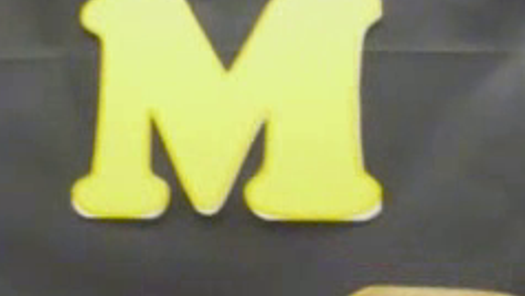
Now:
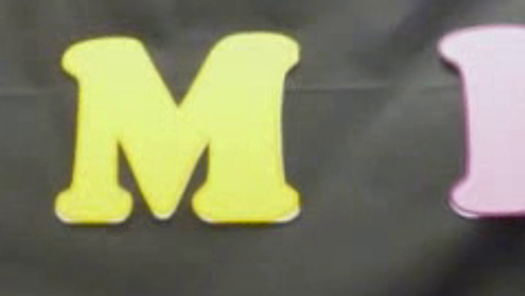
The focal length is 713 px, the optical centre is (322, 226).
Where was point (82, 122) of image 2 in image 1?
[107, 91]
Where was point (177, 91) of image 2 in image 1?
[226, 52]
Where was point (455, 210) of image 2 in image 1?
out of view
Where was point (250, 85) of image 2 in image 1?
[319, 45]
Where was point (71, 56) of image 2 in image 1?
[93, 9]
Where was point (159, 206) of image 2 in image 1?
[204, 198]
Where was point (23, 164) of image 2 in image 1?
[33, 143]
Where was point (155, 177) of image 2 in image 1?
[198, 161]
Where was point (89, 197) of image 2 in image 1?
[115, 185]
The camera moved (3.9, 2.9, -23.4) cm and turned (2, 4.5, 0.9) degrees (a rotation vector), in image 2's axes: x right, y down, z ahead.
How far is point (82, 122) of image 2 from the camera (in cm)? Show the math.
In image 1: (107, 91)
Lens distortion: too large to triangulate
Depth by eye ≈ 101.4 cm
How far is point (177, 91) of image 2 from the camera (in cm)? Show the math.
In image 1: (226, 52)
Lens distortion: too large to triangulate
Depth by eye ≈ 104.0 cm
